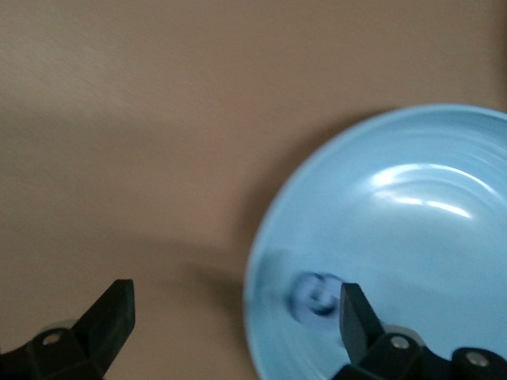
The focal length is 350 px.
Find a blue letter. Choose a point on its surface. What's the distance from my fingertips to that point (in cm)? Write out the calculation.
Where the fingertips would meet: at (237, 299), depth ≈ 16.4 cm
Blue letter: at (316, 295), depth ≈ 19.3 cm
Forward = object depth - fingertip depth = 19.3 - 16.4 = 2.9 cm
Right of the fingertips ≈ 4.1 cm
Down from the fingertips ≈ 0.9 cm
Total distance = √(forward² + right² + down²) = √(2.9² + 4.1² + 0.9²) = 5.1 cm
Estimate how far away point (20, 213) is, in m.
0.192
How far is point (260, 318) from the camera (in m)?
0.192
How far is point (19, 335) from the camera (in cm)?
19.5
